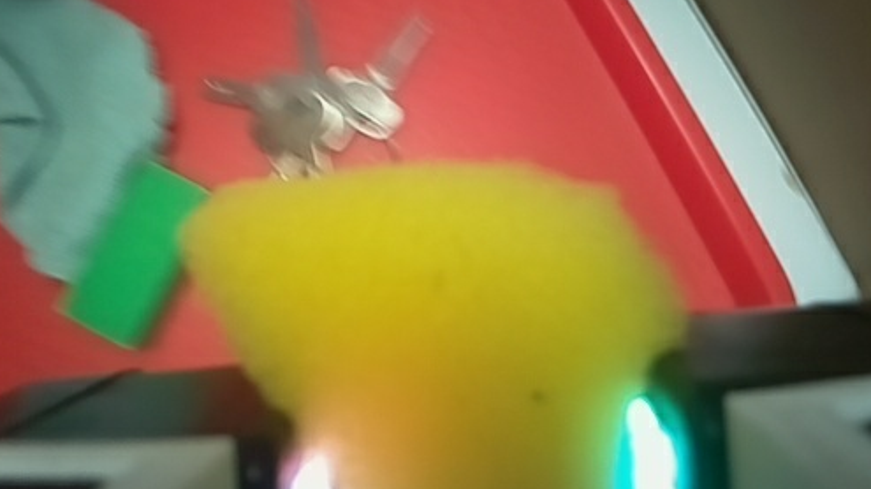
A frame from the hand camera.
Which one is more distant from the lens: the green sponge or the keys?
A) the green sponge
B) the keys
B)
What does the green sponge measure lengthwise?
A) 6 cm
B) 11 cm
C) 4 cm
A)
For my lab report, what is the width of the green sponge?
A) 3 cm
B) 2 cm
A)
